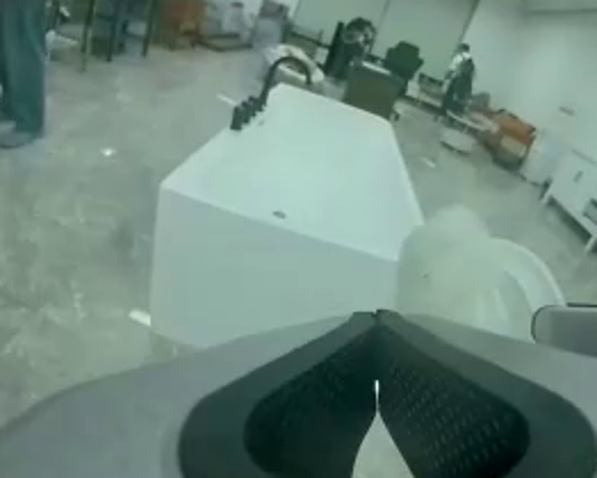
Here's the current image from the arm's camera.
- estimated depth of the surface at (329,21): 16 ft
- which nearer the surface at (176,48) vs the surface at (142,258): The surface at (142,258)
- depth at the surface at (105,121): 7 ft
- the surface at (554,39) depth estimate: 13 ft
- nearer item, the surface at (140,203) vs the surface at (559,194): The surface at (140,203)
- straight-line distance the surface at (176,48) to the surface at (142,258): 13 ft
